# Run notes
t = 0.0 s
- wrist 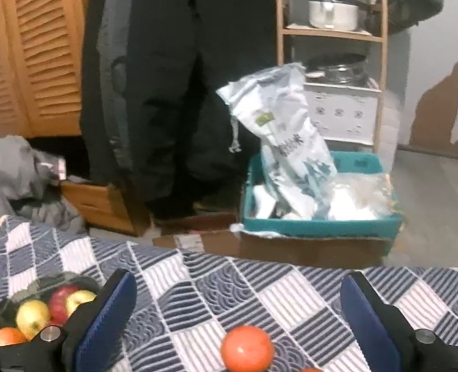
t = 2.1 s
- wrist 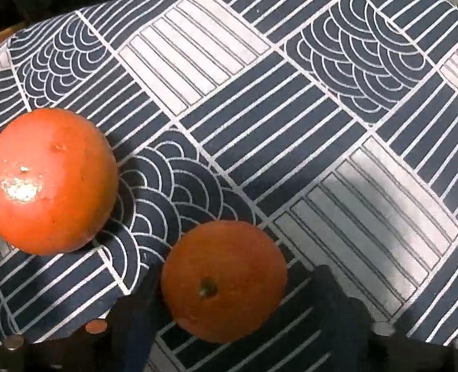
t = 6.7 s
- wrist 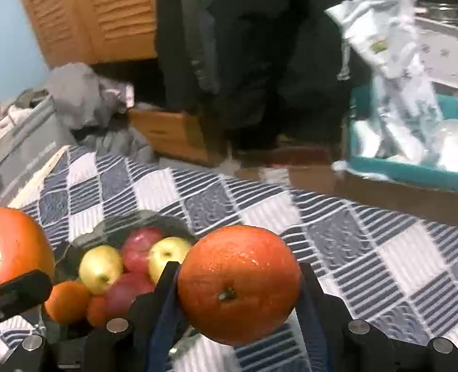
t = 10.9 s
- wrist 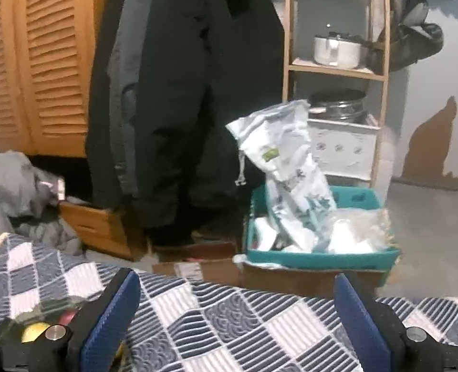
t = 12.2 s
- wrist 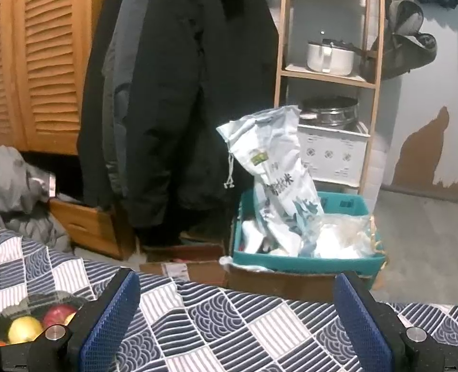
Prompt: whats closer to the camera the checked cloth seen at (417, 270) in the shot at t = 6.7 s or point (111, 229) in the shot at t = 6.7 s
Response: checked cloth seen at (417, 270) in the shot at t = 6.7 s

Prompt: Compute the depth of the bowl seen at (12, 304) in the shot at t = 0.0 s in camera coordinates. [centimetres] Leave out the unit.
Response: 38.2

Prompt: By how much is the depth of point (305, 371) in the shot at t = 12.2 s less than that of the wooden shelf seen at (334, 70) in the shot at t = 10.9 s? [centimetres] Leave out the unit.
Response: 38.0

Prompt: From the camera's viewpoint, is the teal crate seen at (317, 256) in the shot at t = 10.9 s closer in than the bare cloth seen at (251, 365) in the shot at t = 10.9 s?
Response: no

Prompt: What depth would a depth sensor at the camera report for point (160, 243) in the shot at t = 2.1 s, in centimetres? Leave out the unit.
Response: 13.4

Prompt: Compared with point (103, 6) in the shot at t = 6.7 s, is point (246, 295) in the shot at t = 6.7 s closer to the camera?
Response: yes

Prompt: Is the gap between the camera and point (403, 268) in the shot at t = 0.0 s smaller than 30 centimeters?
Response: no

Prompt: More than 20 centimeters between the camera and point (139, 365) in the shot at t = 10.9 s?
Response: yes

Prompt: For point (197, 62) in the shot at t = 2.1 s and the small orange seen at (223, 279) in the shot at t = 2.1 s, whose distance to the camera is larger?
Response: point (197, 62) in the shot at t = 2.1 s

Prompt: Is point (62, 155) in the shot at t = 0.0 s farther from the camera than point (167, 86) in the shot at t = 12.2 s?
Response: yes

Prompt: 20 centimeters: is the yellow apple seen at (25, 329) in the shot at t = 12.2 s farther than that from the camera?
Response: yes

